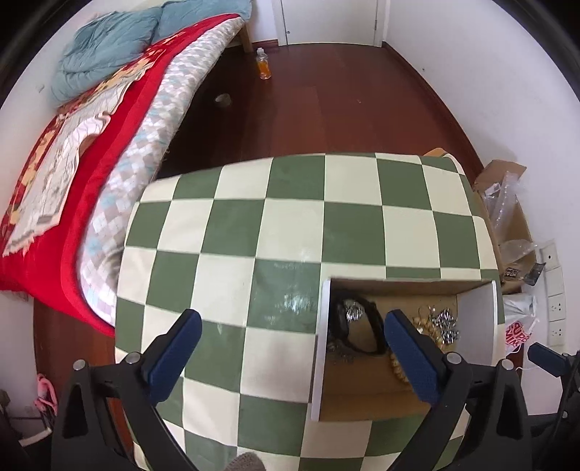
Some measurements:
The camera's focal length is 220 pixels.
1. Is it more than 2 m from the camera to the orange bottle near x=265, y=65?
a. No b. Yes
a
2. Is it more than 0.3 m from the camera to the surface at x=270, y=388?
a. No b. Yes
a
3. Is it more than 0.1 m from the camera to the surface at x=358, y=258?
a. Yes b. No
a
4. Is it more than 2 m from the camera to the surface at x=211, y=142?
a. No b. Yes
a
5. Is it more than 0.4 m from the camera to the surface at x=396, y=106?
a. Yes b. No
a
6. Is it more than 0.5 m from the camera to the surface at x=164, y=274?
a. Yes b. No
b
